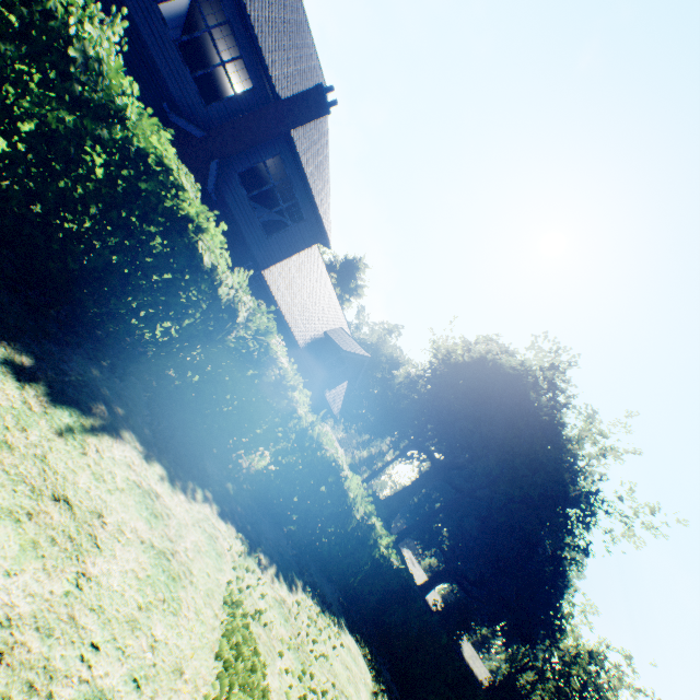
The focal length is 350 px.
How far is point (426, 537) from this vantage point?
52.6 metres

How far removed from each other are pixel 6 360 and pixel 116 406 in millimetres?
1342

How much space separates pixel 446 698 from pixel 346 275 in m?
51.7

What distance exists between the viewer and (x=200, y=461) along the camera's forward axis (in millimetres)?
6402

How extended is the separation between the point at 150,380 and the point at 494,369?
125 feet

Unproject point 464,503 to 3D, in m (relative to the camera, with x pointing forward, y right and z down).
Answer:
(48.00, 15.68, 21.08)

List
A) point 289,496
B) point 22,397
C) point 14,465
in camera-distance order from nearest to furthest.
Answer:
point 14,465 → point 22,397 → point 289,496

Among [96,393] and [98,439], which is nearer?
[98,439]

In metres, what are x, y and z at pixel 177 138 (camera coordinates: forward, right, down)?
(12.00, -5.91, -7.26)

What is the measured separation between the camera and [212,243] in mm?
5512

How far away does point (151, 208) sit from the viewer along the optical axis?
5.11 meters

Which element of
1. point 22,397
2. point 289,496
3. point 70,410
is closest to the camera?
point 22,397

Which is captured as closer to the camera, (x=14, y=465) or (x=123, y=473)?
(x=14, y=465)

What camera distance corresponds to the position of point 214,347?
20.6 ft

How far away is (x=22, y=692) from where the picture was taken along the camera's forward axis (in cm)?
206

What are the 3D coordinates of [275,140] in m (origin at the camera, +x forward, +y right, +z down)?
(13.86, -2.97, -8.29)

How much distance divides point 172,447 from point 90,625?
9.65 feet

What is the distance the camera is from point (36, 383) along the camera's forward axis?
3664mm

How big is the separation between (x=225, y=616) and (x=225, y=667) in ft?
2.41

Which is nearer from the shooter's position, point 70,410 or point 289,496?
point 70,410

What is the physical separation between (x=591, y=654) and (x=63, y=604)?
71.6 metres

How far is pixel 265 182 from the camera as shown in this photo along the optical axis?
20562mm

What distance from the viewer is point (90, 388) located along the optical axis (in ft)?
14.0
